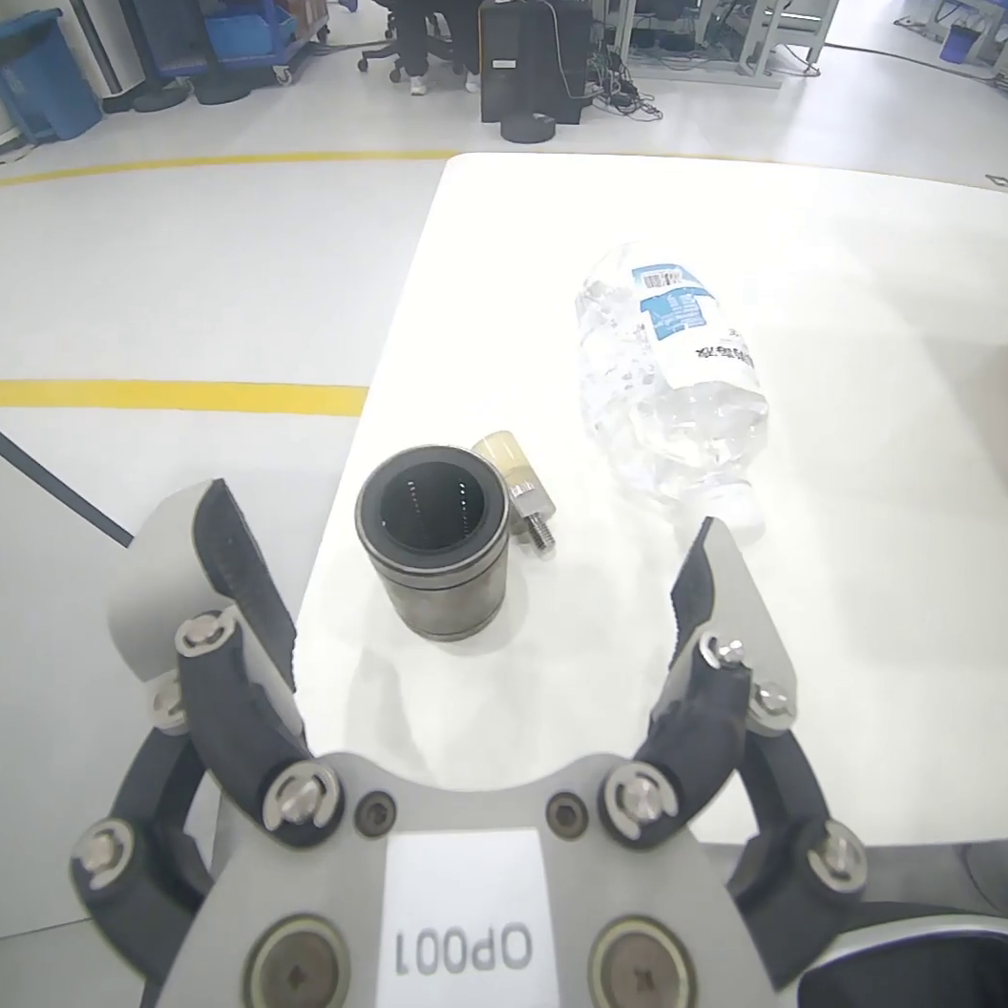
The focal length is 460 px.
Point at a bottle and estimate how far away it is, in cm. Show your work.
Location: (672, 400)
Edge pixels: (580, 398), (760, 389)
Apparent span = √((760 - 580)² + (398 - 389)²) = 180 px
Actual span ≈ 8.6 cm
Depth = focal length × actual span / apparent span = 460 × 8.6 / 180 = 22.0 cm
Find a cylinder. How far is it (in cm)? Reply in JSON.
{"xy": [434, 505], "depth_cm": 17.1}
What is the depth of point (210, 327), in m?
1.303
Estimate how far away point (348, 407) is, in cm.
111.7
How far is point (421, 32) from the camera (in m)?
2.299
